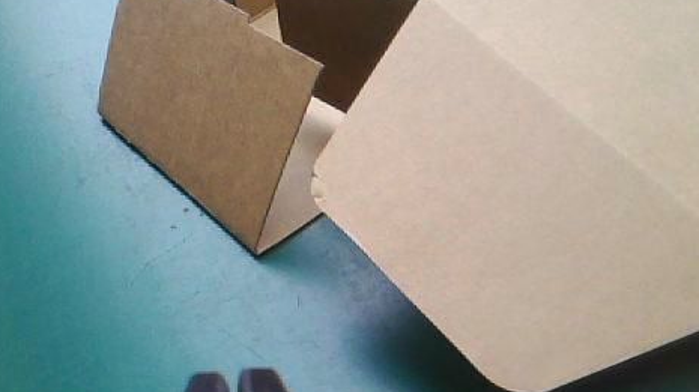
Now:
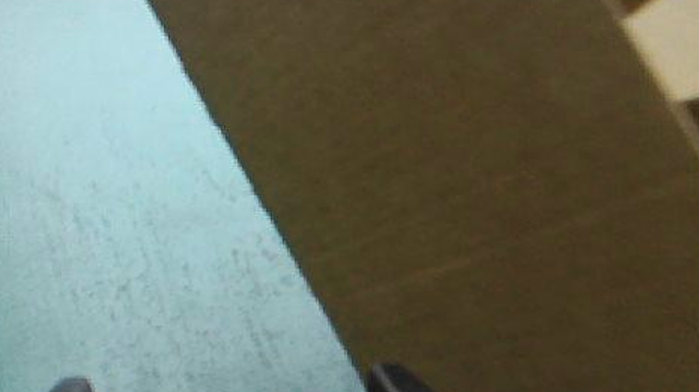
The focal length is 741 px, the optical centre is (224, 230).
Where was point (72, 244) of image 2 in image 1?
hidden
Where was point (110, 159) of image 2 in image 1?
hidden
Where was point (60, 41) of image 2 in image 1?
out of view
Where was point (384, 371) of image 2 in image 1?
on the gripper
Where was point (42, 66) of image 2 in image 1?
out of view
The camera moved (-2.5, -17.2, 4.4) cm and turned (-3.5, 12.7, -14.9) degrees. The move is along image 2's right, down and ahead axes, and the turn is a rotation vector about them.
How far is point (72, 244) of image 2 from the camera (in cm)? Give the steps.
Match in image 1: hidden, so can't triangulate
Depth: about 44.6 cm
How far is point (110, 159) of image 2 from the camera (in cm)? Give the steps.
Match in image 1: hidden, so can't triangulate
Depth: about 49.6 cm
